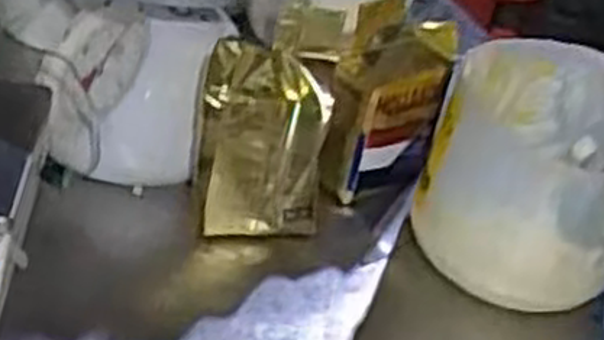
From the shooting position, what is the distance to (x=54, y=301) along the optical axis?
737 mm

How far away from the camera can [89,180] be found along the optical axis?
866 mm

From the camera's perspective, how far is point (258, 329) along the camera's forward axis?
76.7 centimetres

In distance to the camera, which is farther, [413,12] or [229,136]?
[413,12]

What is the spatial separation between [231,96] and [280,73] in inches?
1.55

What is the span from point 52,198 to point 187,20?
174mm

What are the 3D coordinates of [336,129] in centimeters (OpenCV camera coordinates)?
(2.7, -3.2, 87.7)

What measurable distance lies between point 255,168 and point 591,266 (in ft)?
0.815

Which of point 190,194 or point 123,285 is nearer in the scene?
point 123,285

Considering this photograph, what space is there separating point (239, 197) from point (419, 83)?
0.170 metres

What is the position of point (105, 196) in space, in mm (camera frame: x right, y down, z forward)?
(-158, 21, 876)

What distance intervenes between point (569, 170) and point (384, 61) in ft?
0.602

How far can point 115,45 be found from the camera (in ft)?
2.938

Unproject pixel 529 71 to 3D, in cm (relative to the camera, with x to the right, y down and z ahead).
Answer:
(17.4, -7.5, 88.7)

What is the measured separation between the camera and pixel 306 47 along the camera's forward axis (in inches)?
31.62

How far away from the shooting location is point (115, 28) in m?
0.893

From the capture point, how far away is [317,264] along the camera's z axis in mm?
832

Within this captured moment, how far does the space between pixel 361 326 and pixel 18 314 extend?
0.799ft

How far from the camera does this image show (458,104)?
0.886 meters

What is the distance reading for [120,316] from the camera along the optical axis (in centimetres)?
75.0
